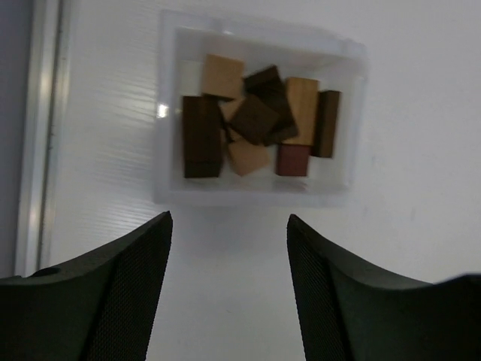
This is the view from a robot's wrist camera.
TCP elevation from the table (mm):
131
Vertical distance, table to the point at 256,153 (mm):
18
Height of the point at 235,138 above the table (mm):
20
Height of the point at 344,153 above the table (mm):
0
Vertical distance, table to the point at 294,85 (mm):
18
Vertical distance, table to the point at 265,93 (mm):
30
